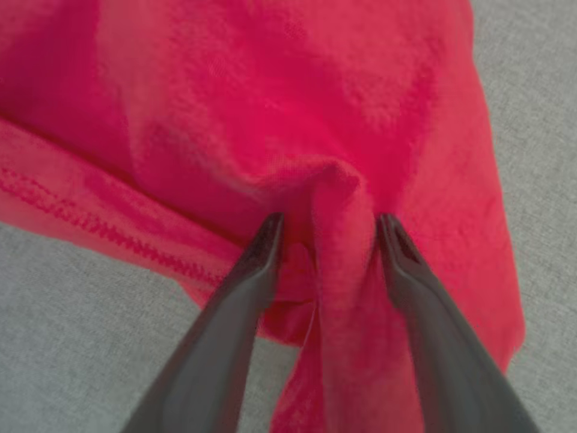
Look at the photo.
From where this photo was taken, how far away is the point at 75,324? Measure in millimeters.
113
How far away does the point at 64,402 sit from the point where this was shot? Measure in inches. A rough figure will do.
4
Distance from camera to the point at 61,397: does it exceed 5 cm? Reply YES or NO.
YES.
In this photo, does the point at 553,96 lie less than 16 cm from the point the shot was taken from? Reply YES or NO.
YES.
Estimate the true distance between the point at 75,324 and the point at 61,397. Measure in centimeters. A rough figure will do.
3
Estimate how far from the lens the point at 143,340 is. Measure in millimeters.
112
